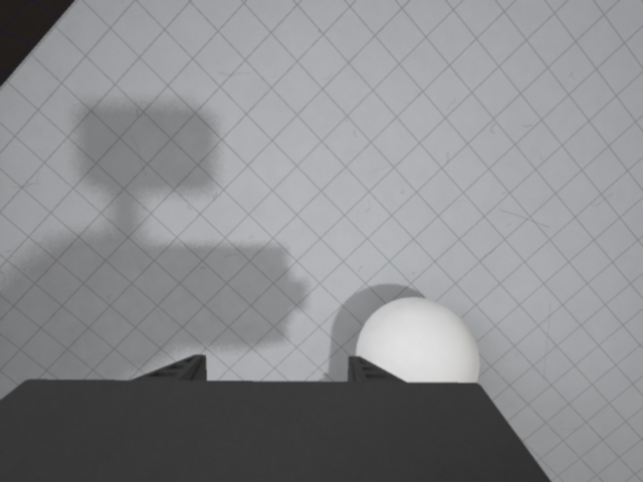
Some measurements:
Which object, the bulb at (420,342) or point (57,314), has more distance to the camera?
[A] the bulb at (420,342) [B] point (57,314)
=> [B] point (57,314)
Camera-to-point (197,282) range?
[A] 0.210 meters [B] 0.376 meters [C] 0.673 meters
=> [A] 0.210 meters
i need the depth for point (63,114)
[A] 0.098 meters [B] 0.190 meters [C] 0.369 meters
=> [B] 0.190 meters
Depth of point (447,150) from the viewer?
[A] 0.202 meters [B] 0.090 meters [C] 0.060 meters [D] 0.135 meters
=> [A] 0.202 meters
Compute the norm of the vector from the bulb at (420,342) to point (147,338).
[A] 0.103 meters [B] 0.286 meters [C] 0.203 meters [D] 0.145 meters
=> [D] 0.145 meters
